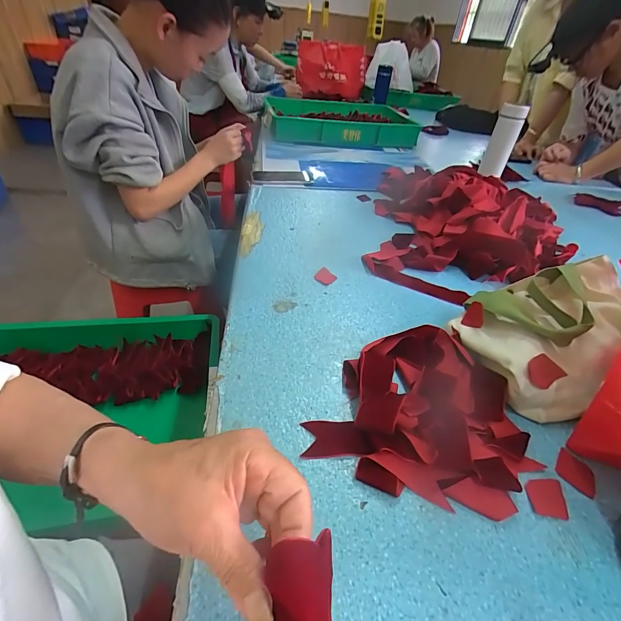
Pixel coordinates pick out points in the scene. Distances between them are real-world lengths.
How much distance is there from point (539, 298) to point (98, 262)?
0.918m

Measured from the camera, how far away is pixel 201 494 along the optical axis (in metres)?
0.177

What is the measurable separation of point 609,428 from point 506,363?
10.0 centimetres

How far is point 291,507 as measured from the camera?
0.185m

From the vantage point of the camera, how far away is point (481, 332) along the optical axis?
17.00 inches

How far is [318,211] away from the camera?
2.521 ft

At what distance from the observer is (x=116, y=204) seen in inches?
29.61

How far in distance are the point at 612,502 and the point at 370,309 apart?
33.1 centimetres

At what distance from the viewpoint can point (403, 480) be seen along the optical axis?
1.035ft

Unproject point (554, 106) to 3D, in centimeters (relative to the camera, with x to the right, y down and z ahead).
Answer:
(90.1, -75.4, 124.1)

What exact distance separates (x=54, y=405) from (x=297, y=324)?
0.930 ft

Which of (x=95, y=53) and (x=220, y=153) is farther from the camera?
(x=220, y=153)

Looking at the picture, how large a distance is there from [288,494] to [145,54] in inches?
34.35

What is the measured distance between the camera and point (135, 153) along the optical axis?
0.671 m

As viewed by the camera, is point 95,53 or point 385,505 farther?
point 95,53

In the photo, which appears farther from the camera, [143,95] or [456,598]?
[143,95]

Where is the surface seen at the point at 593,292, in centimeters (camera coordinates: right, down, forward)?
(36.0, -2.3, 43.0)

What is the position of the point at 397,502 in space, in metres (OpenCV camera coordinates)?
(0.078, 0.172, 0.305)

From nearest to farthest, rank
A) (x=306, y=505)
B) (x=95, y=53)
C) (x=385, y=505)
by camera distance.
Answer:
1. (x=306, y=505)
2. (x=385, y=505)
3. (x=95, y=53)

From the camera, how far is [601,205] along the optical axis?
91.8 centimetres

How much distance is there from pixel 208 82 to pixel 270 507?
1.878 m

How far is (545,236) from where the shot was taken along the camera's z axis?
0.662 meters

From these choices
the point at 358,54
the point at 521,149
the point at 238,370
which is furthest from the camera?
the point at 358,54
